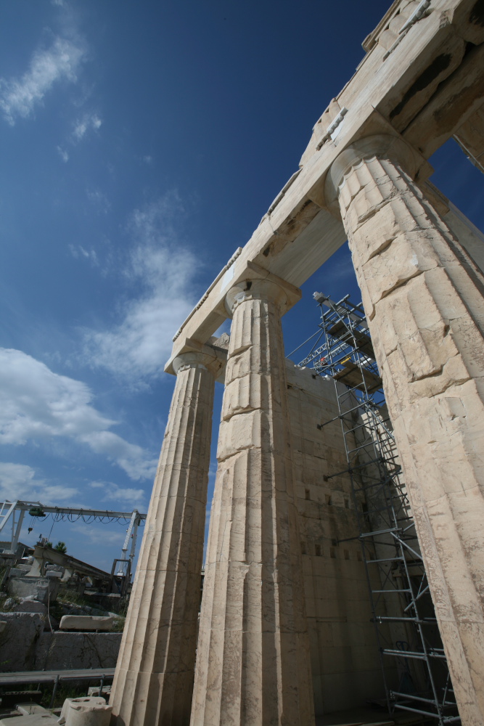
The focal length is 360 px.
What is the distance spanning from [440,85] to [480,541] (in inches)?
255

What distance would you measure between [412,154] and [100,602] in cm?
2281

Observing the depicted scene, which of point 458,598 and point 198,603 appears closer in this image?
point 458,598

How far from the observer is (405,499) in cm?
1168

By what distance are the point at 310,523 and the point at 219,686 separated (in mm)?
6872

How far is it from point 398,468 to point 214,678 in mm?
9375

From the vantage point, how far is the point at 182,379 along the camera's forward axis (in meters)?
11.1

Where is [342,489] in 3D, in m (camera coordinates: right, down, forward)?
(3.49, 4.38, 12.48)

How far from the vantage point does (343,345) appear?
1631 cm

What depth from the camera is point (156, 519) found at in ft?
28.3

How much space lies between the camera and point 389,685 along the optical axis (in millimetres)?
9852

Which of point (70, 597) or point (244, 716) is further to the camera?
point (70, 597)

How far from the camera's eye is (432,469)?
10.1 feet

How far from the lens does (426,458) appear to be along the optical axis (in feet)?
10.4

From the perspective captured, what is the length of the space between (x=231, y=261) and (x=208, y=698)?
9.18 metres

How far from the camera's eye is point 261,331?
777 cm

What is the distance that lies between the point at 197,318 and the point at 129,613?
7.69 metres

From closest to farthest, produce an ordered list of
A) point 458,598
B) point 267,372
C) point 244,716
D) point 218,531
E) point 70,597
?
point 458,598 → point 244,716 → point 218,531 → point 267,372 → point 70,597

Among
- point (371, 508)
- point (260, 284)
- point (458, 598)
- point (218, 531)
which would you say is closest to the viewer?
point (458, 598)

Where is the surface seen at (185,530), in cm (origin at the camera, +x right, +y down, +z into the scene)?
(-135, 399, 859)

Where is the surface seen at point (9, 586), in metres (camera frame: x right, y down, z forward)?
(-9.29, 8.93, 14.42)

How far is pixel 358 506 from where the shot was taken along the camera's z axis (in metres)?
12.4

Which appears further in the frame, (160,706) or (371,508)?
(371,508)
